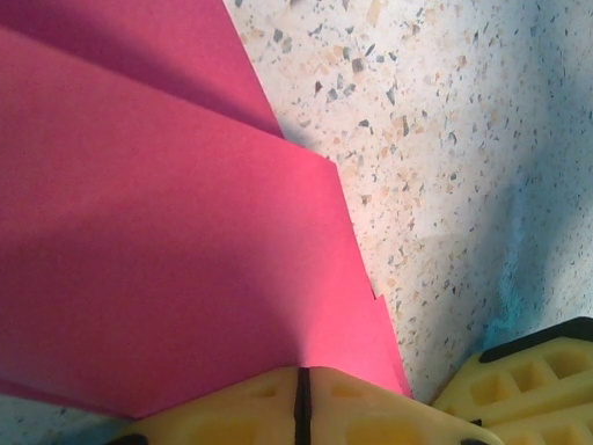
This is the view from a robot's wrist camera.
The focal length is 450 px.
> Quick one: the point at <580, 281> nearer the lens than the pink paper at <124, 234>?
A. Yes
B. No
B.
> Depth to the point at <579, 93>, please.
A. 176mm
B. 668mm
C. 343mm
A.
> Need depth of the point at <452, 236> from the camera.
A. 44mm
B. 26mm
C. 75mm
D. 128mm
D.
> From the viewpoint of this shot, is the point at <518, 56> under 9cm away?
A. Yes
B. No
B.
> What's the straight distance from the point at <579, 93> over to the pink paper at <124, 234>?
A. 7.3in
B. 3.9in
A.
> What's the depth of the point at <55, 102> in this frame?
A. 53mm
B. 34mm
A.
